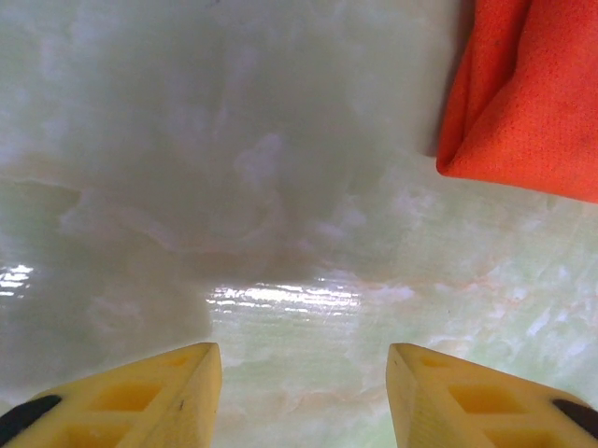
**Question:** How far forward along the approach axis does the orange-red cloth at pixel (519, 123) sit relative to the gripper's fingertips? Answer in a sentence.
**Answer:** Along the gripper's pointing direction, the orange-red cloth at pixel (519, 123) lies ahead of the fingertips by 0.032 m.

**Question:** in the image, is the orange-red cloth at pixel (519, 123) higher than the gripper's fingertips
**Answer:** Yes.

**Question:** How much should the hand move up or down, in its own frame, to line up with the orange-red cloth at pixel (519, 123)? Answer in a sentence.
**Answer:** In the gripper frame, the vertical correction needed to align with the orange-red cloth at pixel (519, 123) is 0.048 m up.

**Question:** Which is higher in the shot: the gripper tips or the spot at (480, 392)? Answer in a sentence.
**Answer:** The gripper tips are higher in the shot.

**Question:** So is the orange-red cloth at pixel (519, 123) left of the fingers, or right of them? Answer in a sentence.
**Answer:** The orange-red cloth at pixel (519, 123) lies to the gripper's right.

